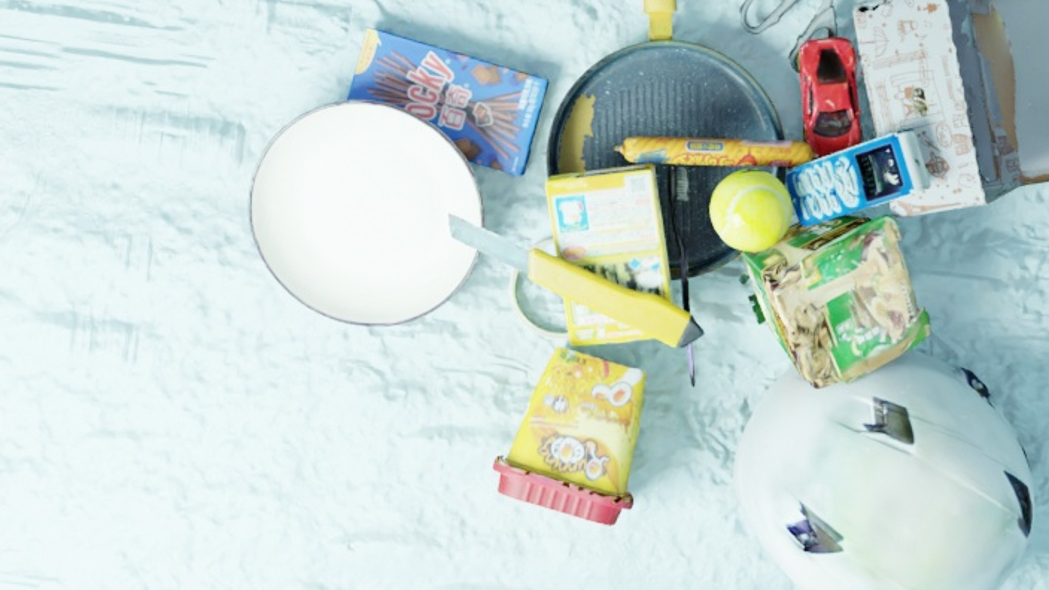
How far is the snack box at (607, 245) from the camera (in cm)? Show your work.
Opposite edges: (599, 171), (625, 343)
True span across the view ≈ 14.0 cm
Span in pixels = √((625 − 599)² + (343 − 171)²) = 174 px
Focal length ≈ 1370 px
Distance from the camera = focal length × true span / span in pixels = 1370 × 14.0 / 174 = 110.2 cm
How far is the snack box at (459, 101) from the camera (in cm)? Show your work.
Opposite edges: (354, 75), (535, 129)
True span across the view ≈ 15.7 cm
Span in pixels = √((535 − 354)² + (129 − 75)²) = 189 px
Distance from the camera = focal length × true span / span in pixels = 1370 × 15.7 / 189 = 113.8 cm
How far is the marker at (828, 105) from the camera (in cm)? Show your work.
Opposite edges: (822, 39), (835, 152)
True span across the view ≈ 9.5 cm
Span in pixels = √((835 − 822)² + (152 − 39)²) = 114 px
Distance from the camera = focal length × true span / span in pixels = 1370 × 9.5 / 114 = 114.2 cm
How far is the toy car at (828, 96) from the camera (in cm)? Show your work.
Opposite edges: (823, 37), (836, 151)
True span across the view ≈ 9.4 cm
Span in pixels = √((836 − 823)² + (151 − 37)²) = 115 px
Distance from the camera = focal length × true span / span in pixels = 1370 × 9.4 / 115 = 112.0 cm
